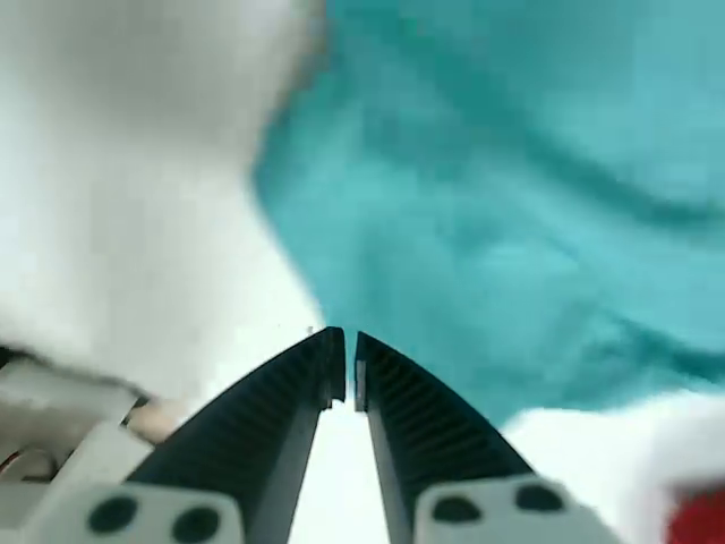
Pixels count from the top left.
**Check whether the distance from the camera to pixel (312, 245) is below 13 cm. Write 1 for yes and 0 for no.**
0

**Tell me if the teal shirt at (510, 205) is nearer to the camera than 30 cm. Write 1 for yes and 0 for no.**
1

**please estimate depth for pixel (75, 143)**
16.8 cm

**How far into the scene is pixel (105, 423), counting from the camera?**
21.5 cm

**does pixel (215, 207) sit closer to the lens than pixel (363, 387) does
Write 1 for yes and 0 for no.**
0

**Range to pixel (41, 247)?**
19.2 cm

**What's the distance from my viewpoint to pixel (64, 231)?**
18.7 cm

